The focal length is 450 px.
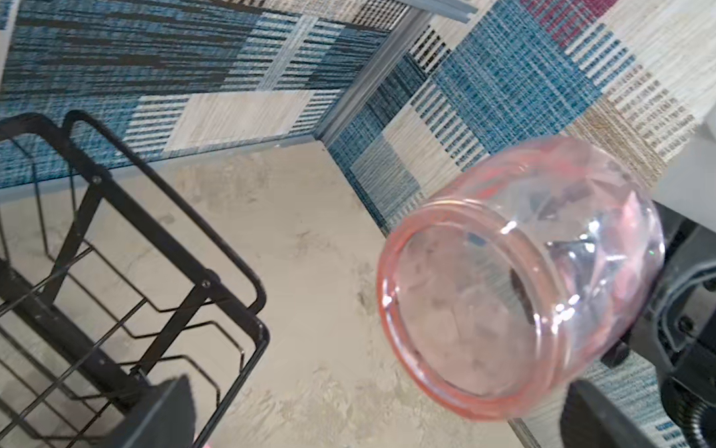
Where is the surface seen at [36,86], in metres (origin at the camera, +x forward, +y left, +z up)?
(0.440, 0.317, 0.129)

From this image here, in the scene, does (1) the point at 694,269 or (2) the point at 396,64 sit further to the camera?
(2) the point at 396,64

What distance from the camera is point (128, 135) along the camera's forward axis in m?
0.582

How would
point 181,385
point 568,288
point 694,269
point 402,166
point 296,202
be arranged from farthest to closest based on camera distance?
point 402,166 → point 296,202 → point 694,269 → point 568,288 → point 181,385

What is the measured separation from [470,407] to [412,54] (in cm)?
72.9

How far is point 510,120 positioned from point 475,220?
0.644 m

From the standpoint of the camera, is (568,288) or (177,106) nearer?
(568,288)

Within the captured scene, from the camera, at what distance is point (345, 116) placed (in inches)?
34.85

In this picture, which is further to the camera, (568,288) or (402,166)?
(402,166)

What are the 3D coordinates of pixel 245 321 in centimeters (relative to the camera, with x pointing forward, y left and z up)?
(30.6, 7.3, -5.6)

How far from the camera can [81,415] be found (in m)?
0.449

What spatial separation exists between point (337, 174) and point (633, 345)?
2.293ft

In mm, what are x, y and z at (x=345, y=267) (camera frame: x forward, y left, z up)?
(754, 21, -60)

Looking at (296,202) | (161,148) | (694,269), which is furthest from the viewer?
(296,202)

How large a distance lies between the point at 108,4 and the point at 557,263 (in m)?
0.454

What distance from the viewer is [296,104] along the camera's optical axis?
77.9cm

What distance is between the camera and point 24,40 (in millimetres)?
392

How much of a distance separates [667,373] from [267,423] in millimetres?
434

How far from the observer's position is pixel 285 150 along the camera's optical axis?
0.807 metres

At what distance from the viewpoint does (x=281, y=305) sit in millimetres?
642

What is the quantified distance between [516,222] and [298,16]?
0.545 meters

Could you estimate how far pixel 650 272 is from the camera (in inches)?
6.60

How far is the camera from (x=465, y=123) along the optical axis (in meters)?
0.761
